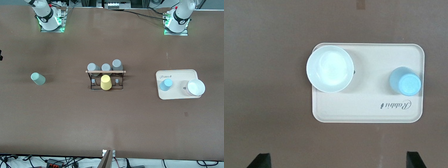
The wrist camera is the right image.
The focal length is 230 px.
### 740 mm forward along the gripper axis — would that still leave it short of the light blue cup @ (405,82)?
No.

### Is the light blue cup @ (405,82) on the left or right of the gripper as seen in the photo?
Right.

